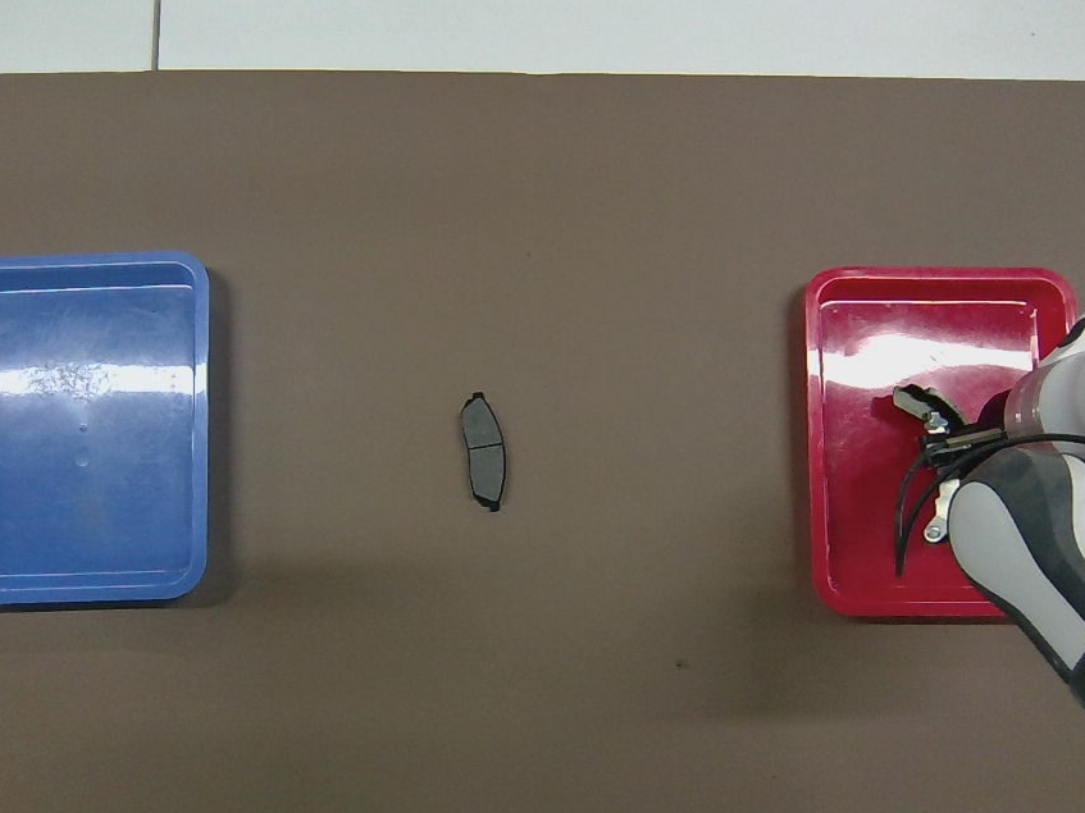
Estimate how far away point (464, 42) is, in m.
0.910
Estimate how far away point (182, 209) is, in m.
0.886
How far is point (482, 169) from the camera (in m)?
0.891
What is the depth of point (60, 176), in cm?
88.9
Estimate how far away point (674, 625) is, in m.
0.843
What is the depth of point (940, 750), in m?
0.821
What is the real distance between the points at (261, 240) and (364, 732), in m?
0.495
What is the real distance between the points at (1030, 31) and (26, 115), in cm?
104.0
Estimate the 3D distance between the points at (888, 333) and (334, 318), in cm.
55.2
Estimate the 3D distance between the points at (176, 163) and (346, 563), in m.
0.442
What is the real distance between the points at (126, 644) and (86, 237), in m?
0.406
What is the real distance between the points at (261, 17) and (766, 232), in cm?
56.6
